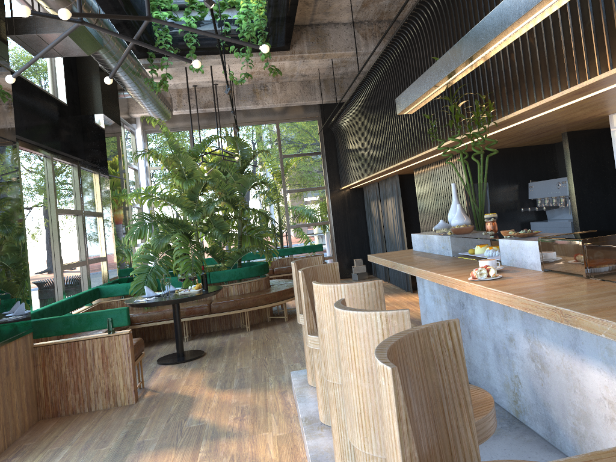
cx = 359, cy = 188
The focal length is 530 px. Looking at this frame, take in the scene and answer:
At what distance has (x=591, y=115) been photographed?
14.6 ft

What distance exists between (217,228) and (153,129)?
462 cm

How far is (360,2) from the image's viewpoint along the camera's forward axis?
7675mm

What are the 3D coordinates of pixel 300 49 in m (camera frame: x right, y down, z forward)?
(-0.91, -2.15, 8.25)

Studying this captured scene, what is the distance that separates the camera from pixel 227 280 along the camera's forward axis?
7714mm

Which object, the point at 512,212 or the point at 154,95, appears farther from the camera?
the point at 154,95

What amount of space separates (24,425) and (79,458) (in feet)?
3.35

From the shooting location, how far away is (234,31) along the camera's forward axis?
7.73 meters

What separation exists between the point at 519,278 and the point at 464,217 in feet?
5.03

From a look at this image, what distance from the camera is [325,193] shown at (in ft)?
40.7

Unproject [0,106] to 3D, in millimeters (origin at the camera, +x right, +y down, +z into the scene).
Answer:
(-2997, -686, 4461)

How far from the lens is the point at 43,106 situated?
6193 millimetres

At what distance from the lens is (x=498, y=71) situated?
4194 millimetres

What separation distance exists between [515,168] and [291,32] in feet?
11.7

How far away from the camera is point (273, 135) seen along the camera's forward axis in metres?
12.3

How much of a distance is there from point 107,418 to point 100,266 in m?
3.57

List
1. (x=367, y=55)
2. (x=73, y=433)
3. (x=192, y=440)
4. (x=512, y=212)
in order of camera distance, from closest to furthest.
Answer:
1. (x=192, y=440)
2. (x=73, y=433)
3. (x=512, y=212)
4. (x=367, y=55)

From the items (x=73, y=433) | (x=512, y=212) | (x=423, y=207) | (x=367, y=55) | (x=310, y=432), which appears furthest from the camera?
(x=367, y=55)

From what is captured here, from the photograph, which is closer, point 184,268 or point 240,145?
point 184,268

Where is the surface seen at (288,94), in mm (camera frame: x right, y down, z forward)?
(-1529, -2037, 11559)

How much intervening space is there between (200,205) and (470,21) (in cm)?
571

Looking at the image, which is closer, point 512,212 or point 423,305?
point 423,305

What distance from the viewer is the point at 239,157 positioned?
8646 millimetres
